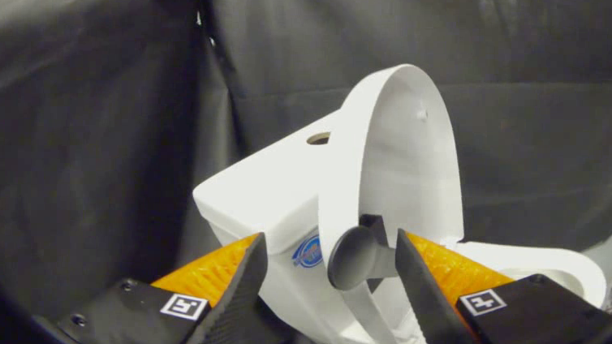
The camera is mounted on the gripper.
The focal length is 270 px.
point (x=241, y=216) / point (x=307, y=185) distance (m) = 0.066
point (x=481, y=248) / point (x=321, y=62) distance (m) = 0.578
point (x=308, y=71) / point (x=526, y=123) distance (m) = 0.581
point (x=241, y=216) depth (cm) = 20.7
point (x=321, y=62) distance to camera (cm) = 57.5
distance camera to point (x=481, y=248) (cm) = 40.1
